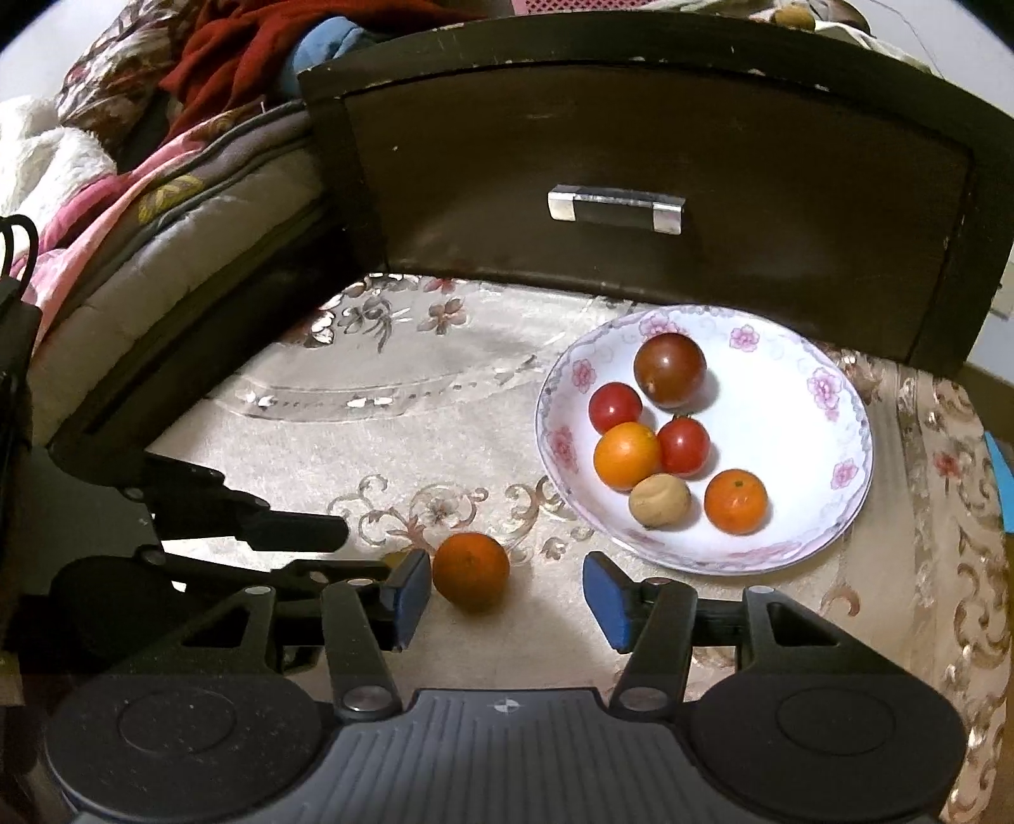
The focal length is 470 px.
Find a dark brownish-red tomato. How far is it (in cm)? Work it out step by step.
Pixel: (670, 369)
Opposite edges: (642, 344), (697, 392)
Apparent span = sqrt((697 - 642)^2 + (392 - 344)^2) = 73 px
Physical span ≈ 4.0 cm
Distance from the camera = focal length * physical span / apparent span = 470 * 4.0 / 73 = 25.8 cm
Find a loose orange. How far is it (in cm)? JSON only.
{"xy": [471, 571], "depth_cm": 20.0}
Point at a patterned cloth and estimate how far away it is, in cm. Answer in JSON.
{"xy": [381, 444], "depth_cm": 28.8}
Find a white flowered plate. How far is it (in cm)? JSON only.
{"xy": [824, 387], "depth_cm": 22.6}
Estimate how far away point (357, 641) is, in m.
0.070
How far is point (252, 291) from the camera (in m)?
0.362
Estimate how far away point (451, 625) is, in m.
0.209
